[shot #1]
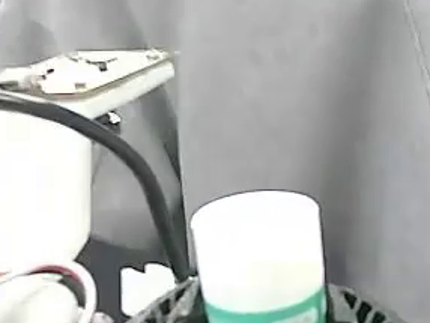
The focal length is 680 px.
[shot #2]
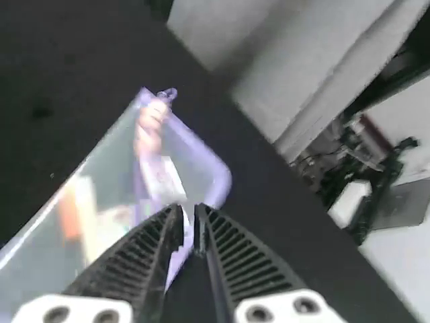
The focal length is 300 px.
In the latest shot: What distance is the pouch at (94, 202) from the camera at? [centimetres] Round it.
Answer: 29 cm, roughly.
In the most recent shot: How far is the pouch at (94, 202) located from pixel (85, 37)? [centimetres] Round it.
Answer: Somewhere around 18 cm.
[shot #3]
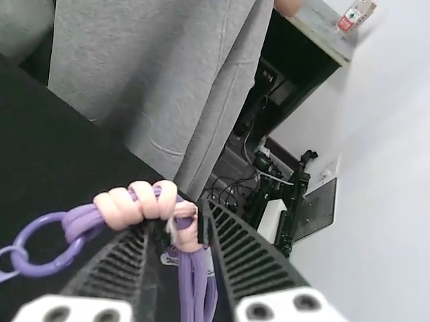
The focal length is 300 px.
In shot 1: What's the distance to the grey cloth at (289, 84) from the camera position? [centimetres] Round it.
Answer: Its depth is about 59 cm.
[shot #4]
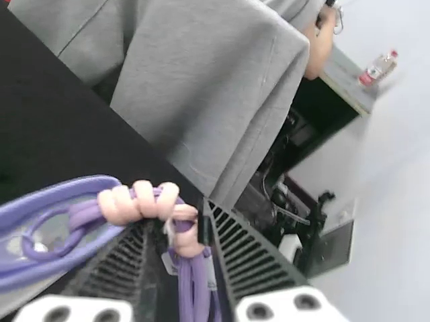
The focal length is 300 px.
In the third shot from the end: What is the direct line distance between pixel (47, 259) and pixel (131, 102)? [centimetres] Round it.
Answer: Straight line: 17 cm.
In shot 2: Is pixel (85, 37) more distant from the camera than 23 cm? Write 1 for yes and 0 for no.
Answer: 1
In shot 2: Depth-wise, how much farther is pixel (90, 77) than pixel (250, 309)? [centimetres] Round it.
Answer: It's 24 cm farther away.
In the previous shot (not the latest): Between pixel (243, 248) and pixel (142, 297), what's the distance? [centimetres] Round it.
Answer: Around 3 cm, point to point.
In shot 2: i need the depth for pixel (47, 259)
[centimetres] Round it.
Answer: About 26 cm.
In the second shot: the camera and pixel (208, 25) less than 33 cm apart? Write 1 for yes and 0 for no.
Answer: 0
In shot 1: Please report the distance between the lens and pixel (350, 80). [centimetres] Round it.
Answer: It's roughly 58 cm from the lens.
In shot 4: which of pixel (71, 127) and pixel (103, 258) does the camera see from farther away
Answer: Pixel (71, 127) is the farther one.
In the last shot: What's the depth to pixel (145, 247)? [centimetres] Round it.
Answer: About 10 cm.
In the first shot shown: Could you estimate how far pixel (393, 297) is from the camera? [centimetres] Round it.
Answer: I'd estimate 62 cm.
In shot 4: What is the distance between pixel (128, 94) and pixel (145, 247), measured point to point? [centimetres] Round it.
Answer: 48 cm
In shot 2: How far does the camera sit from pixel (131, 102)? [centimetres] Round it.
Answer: Looks like 33 cm.
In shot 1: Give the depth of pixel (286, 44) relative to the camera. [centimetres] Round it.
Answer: That's 58 cm.
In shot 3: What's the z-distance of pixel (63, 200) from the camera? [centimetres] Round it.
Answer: Roughly 33 cm.
